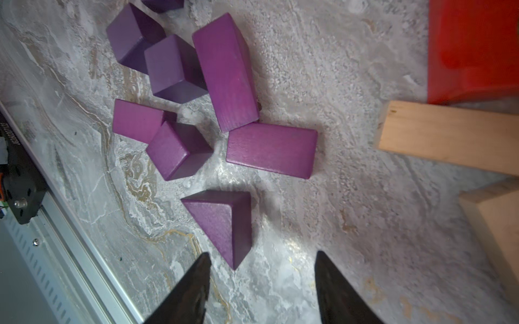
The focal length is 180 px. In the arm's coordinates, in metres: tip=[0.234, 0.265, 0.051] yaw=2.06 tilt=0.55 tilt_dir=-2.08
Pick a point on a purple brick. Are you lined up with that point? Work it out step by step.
Purple brick: at (220, 45)
Where the gripper would land: (278, 232)
Gap right in the picture ~ -0.031 m
Gap up in the picture ~ 0.118 m
Picture right, in the arm's axes = (cos(yaw), sin(yaw)) = (cos(2.06), sin(2.06)) = (-0.470, 0.883)
Picture up, in the arm's axes = (-sin(yaw), cos(yaw)) = (-0.883, -0.470)
Move = gap right * picture right + gap up * picture up = -0.031 * (-0.470, 0.883) + 0.118 * (-0.883, -0.470) = (-0.090, -0.083) m
Goal = tip + move = (0.234, 0.265) + (-0.090, -0.083) = (0.144, 0.182) m
Length of the move = sqrt((-0.090)**2 + (-0.083)**2) = 0.122 m
Lined up (within 0.02 m)? 0.122 >= 0.02, so no
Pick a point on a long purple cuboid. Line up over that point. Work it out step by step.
Long purple cuboid: at (265, 146)
Where the gripper would land: (278, 232)
Gap right in the picture ~ -0.005 m
Gap up in the picture ~ 0.058 m
Picture right, in the arm's axes = (cos(yaw), sin(yaw)) = (cos(2.06), sin(2.06)) = (-0.470, 0.883)
Picture up, in the arm's axes = (-sin(yaw), cos(yaw)) = (-0.883, -0.470)
Move = gap right * picture right + gap up * picture up = -0.005 * (-0.470, 0.883) + 0.058 * (-0.883, -0.470) = (-0.049, -0.032) m
Goal = tip + move = (0.234, 0.265) + (-0.049, -0.032) = (0.185, 0.233) m
Length of the move = sqrt((-0.049)**2 + (-0.032)**2) = 0.059 m
Already lined up (within 0.02 m)? 0.059 >= 0.02, so no
